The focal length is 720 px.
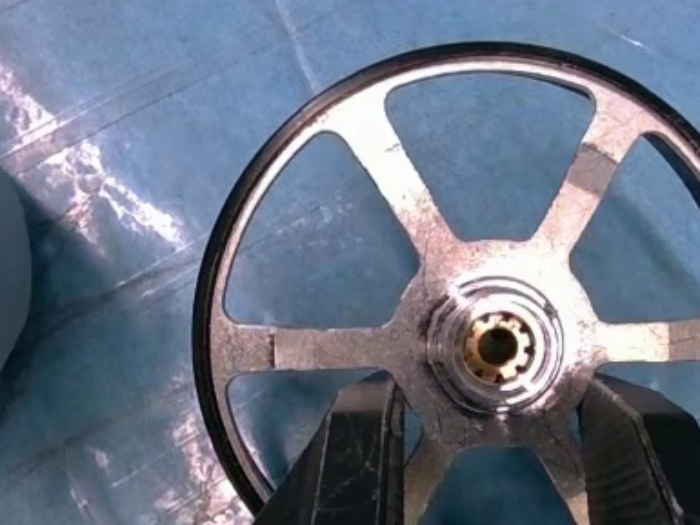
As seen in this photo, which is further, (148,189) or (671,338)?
(148,189)

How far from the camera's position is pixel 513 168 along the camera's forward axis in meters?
0.148

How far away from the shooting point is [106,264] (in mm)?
141

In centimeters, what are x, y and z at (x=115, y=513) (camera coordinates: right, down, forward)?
(-4.0, 4.3, 12.2)

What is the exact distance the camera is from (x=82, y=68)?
0.521 ft

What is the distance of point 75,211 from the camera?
0.146 meters

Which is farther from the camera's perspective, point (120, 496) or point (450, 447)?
point (120, 496)

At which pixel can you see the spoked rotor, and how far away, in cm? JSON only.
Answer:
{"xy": [482, 327], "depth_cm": 9.6}

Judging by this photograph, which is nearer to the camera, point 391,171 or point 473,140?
point 391,171

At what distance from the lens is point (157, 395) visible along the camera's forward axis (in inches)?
5.11

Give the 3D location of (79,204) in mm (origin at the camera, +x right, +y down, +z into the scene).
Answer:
(-53, -11, 147)

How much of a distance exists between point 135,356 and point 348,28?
0.084 m

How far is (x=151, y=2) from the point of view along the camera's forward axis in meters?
0.165

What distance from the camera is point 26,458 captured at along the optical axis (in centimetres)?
12.6

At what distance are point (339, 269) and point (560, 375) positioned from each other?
5.6 cm

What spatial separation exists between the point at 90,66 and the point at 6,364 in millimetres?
65

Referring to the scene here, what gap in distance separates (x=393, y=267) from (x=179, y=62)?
2.57 inches

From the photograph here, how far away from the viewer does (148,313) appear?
137mm
